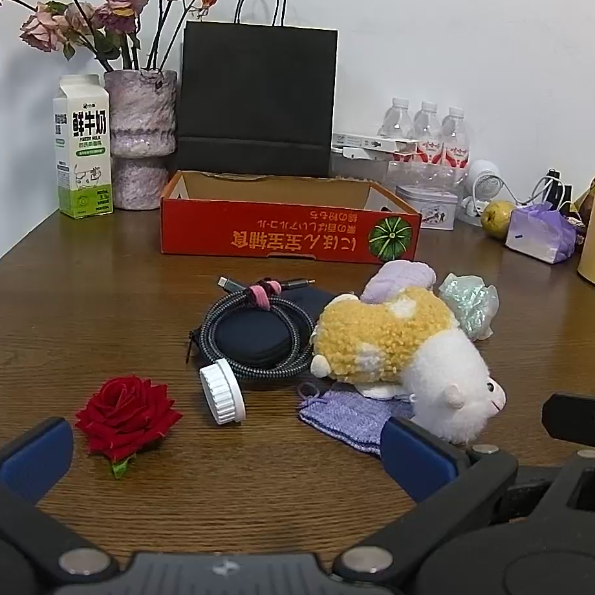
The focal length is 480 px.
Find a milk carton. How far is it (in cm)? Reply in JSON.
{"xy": [80, 105], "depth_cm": 67.2}
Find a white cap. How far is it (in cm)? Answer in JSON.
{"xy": [220, 385], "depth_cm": 27.8}
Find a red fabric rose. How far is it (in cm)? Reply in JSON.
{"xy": [127, 414], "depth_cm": 25.4}
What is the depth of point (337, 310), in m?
0.31
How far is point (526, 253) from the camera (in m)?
0.68
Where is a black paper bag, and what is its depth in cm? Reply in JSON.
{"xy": [256, 94], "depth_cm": 72.1}
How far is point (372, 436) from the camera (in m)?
0.28
